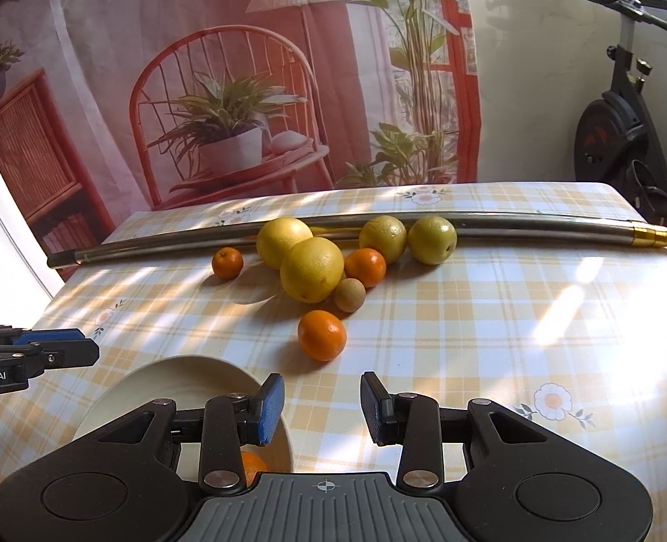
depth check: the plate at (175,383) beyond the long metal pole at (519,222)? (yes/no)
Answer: no
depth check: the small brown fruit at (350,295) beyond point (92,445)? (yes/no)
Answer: yes
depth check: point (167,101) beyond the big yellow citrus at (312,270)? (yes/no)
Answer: yes
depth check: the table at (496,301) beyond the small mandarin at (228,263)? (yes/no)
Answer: no
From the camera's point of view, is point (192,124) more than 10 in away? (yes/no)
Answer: yes
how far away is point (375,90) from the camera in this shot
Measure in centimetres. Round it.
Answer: About 73 cm from the camera.
